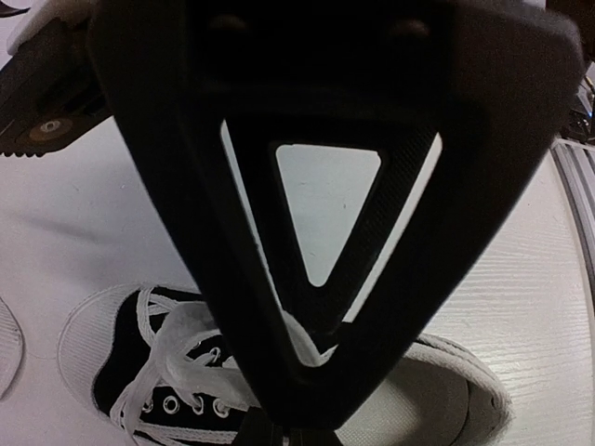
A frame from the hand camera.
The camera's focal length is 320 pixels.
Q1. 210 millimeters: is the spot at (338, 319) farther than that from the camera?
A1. No

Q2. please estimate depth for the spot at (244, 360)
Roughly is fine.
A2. 52 millimeters

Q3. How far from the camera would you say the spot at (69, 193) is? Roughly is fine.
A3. 252 millimeters

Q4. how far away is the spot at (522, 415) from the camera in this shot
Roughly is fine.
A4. 140 millimeters

